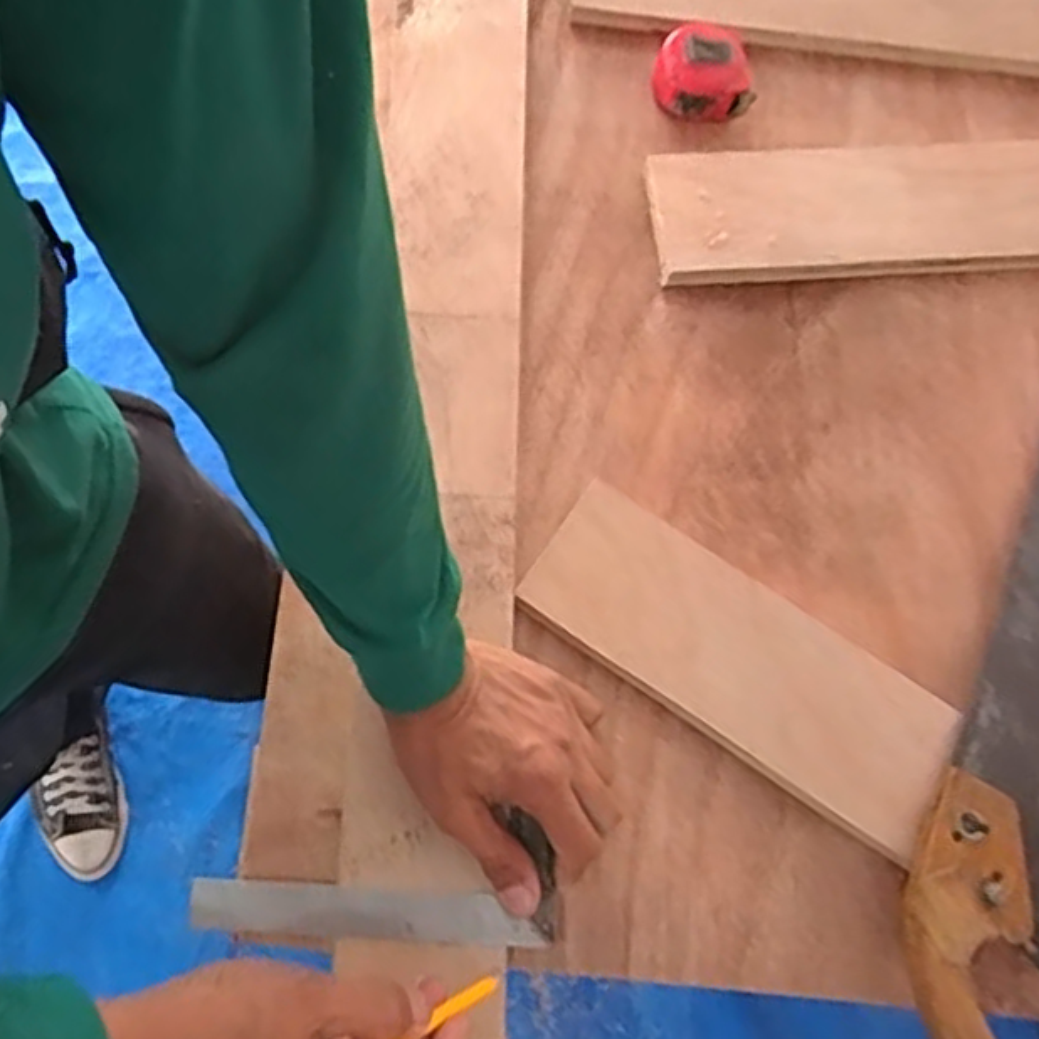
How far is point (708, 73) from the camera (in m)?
0.70
